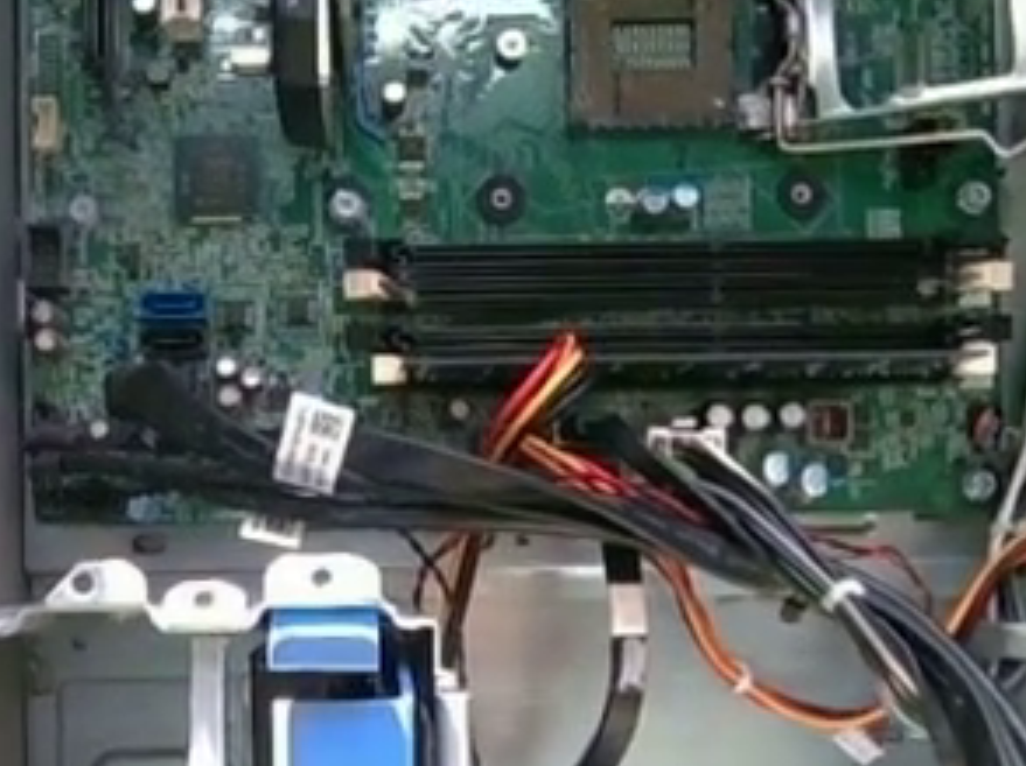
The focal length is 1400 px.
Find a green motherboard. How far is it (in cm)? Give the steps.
Pixel: (520, 148)
Edges: (33, 120), (950, 120)
Span in the image = 950 - 33 = 917 px
Actual span ~ 22.6 cm
Distance = focal length * actual span / span in the image = 1400 * 22.6 / 917 = 34.5 cm
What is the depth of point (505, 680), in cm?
36.6
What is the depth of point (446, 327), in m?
0.34
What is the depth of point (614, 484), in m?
0.30
